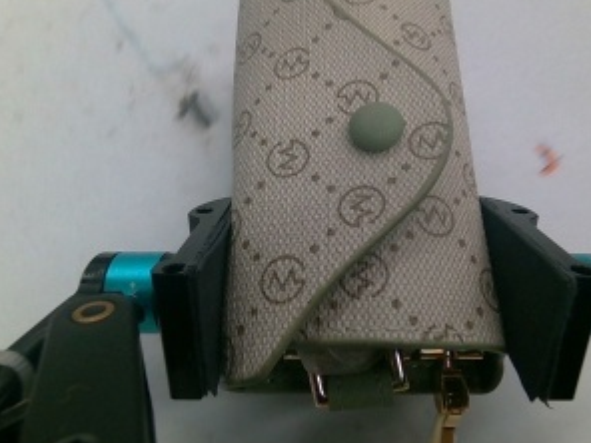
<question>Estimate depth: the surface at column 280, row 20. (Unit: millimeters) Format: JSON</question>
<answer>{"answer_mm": 99}</answer>
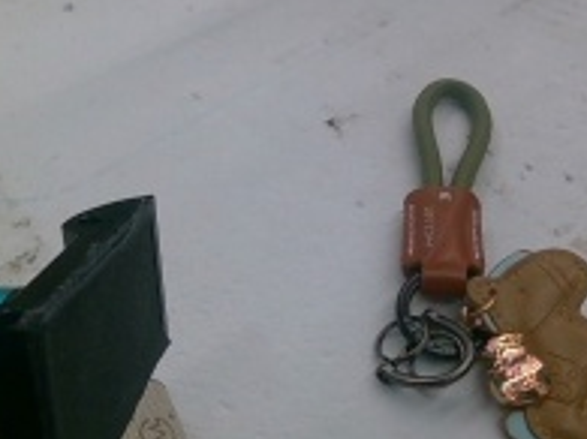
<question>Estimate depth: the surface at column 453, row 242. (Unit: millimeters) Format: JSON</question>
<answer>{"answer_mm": 189}</answer>
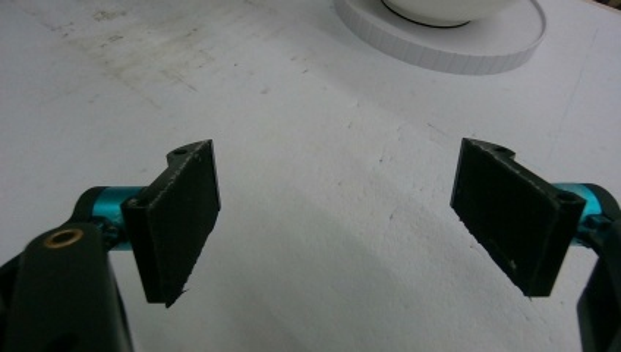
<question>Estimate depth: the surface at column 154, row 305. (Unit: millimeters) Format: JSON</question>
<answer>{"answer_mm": 114}</answer>
